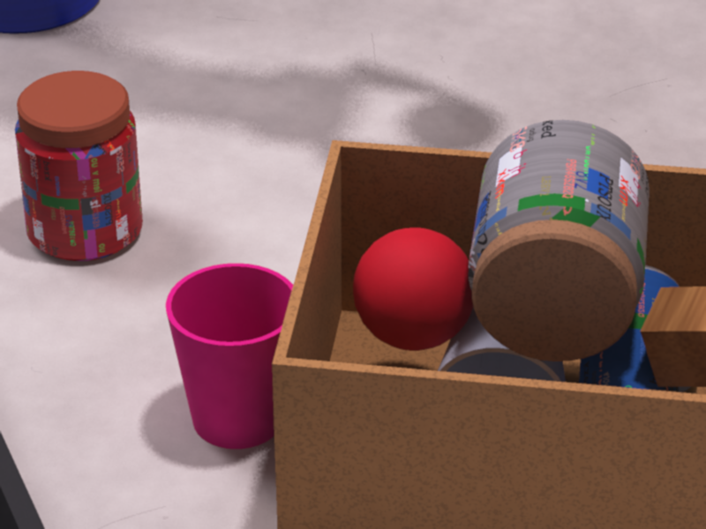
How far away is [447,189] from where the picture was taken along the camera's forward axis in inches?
48.37

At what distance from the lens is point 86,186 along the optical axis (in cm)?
129.6

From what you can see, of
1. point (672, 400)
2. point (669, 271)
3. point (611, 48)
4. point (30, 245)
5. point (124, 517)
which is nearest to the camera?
point (672, 400)

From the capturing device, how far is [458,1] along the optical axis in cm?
158.9

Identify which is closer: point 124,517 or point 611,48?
point 124,517

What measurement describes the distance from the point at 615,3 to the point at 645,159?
0.203 metres

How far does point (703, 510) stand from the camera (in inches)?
42.75

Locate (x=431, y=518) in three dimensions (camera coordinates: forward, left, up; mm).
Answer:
(1115, -40, -130)

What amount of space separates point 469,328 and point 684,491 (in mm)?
160

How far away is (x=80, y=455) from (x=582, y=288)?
11.73 inches

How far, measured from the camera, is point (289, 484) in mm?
1115

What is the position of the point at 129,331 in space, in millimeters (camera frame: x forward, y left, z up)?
(1280, 131, -40)

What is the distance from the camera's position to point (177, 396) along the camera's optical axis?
4.047ft

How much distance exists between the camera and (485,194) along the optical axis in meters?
1.136

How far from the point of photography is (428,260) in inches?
45.35

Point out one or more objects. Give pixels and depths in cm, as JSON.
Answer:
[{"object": "cup", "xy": [229, 369], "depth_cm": 115.3}, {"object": "ball", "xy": [413, 289], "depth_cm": 114.7}]

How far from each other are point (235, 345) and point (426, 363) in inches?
6.04

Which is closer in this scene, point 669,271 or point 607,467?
point 607,467
